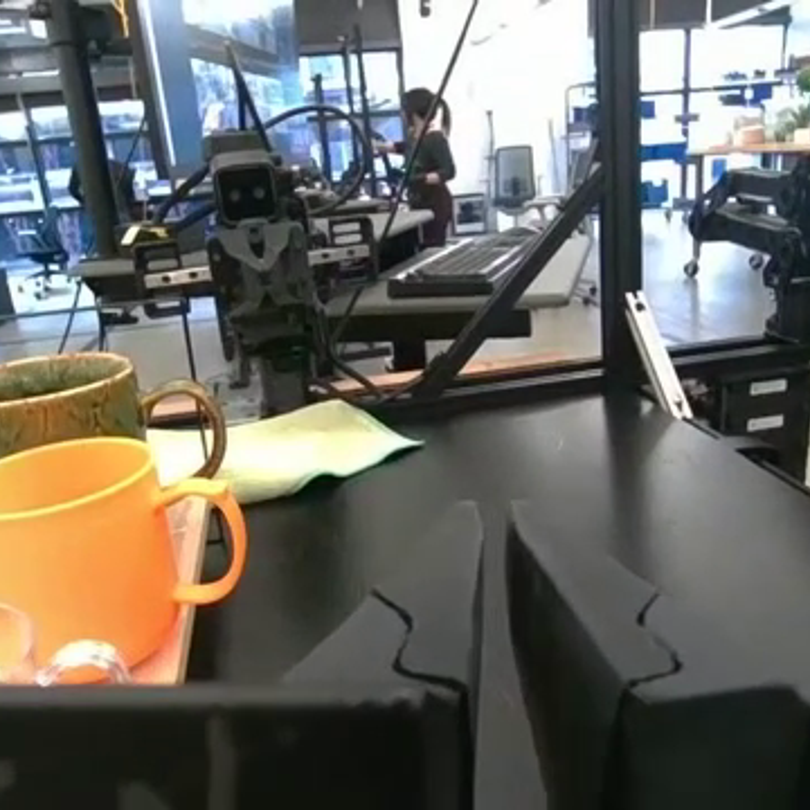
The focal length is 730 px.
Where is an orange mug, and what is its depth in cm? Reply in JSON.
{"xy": [48, 520], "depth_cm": 27.6}
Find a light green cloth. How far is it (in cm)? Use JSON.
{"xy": [327, 439], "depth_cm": 64.6}
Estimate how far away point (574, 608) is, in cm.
7.1
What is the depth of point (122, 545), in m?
0.298
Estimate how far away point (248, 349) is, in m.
0.719
